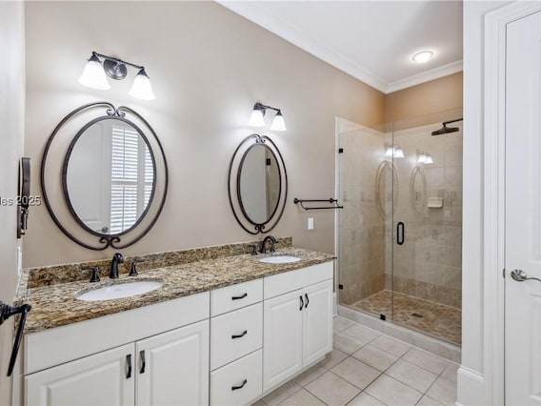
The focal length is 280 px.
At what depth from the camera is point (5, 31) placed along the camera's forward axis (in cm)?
75

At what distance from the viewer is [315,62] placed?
113 inches

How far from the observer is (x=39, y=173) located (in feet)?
4.76

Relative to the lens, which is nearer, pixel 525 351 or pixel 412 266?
pixel 525 351

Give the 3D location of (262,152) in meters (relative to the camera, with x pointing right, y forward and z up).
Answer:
(-0.07, 2.41, 0.44)

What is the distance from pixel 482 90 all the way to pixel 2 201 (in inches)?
90.9

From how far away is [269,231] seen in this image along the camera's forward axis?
2.48 metres

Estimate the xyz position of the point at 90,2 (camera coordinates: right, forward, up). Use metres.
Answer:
(-1.03, 1.59, 1.15)

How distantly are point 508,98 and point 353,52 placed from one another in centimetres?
175

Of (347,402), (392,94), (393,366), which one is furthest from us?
(392,94)

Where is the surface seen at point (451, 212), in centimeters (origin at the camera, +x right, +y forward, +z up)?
(187, 286, -9)

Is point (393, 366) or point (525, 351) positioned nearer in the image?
point (525, 351)

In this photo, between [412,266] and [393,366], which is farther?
[412,266]

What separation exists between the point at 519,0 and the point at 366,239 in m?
2.37

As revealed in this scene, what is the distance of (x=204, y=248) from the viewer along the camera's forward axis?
6.68 feet

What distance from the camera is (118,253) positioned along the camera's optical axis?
168 cm

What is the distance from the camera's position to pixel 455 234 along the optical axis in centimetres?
286

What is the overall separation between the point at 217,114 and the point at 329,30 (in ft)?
4.63

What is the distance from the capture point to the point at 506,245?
5.28 ft

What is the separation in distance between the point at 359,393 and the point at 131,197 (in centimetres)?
197

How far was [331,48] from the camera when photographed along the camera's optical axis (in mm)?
2873

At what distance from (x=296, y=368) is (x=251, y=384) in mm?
383

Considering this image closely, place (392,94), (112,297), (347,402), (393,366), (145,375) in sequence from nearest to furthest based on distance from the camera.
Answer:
(145,375) < (112,297) < (347,402) < (393,366) < (392,94)
